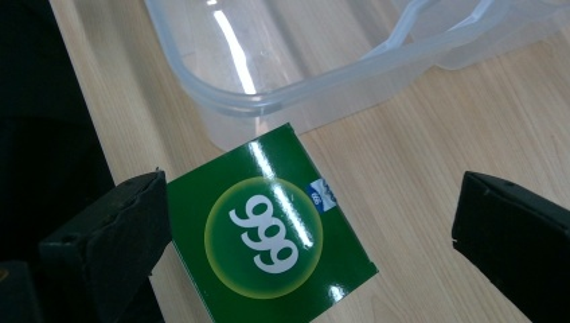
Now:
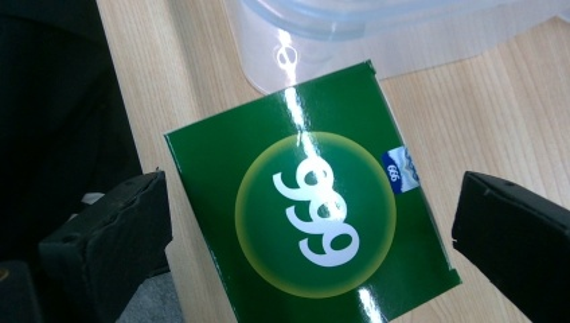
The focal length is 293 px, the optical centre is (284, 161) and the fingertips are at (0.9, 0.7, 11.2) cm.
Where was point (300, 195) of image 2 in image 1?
[250, 224]
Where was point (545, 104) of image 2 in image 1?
[448, 129]
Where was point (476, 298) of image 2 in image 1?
[426, 295]
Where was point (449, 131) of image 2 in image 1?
[378, 160]
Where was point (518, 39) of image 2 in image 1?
[417, 84]
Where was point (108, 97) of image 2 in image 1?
[94, 167]
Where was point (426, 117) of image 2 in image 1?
[358, 152]
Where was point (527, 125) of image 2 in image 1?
[438, 147]
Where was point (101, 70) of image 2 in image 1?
[89, 146]
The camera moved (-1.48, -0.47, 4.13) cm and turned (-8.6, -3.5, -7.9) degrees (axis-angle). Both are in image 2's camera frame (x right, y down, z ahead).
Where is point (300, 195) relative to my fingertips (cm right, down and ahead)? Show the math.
Match in image 1: (250, 224)
Lens distortion: small
Without the rotation = (250, 224) rotated by (8.6, 3.5, 7.9) degrees = (263, 175)
Shift in x = 263 − 300 = -37 px
Pixels from centre = 263 − 284 = -21 px
Depth = (focal length × move right − pixels from centre × move ahead) ÷ shift = (293 × (-1.48) − (-21) × 4.13) ÷ (-37) = (-433.64 − (-86.73)) ÷ (-37) = -346.91 ÷ (-37) = 9.4 cm
Right of the camera = (x − centre x) × depth ÷ focal length = (300 − 284) × 9.4 ÷ 293 = 0.5 cm
Down from the camera = (y − centre y) × depth ÷ focal length = (195 − 161) × 9.4 ÷ 293 = 1.1 cm
From the fingertips = (right, down, depth) − fingertips = (0.5, 1.1, 9.4) − (0.9, 0.7, 11.2) = (-0.4, 0.4, -1.8) cm
Between the fingers? yes
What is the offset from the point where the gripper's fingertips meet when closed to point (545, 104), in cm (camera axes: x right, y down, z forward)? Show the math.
Match in image 1: (448, 129)
Lens distortion: small
Without the rotation = (448, 129) rotated by (8.6, 3.5, 7.9) degrees = (483, 107)
Shift in x = 483 − 545 = -62 px
Pixels from centre = 483 − 284 = 199 px
Depth = (focal length × move right − pixels from centre × move ahead) ÷ shift = (293 × (-1.48) − 199 × 4.13) ÷ (-62) = (-433.64 − 821.87) ÷ (-62) = -1255.51 ÷ (-62) = 20.3 cm
Right of the camera = (x − centre x) × depth ÷ focal length = (545 − 284) × 20.3 ÷ 293 = 18.1 cm
Down from the camera = (y − centre y) × depth ÷ focal length = (104 − 161) × 20.3 ÷ 293 = -3.9 cm
From the fingertips = (right, down, depth) − fingertips = (18.1, -3.9, 20.3) − (0.9, 0.7, 11.2) = (17.2, -4.6, 9.1) cm
Between the fingers? no
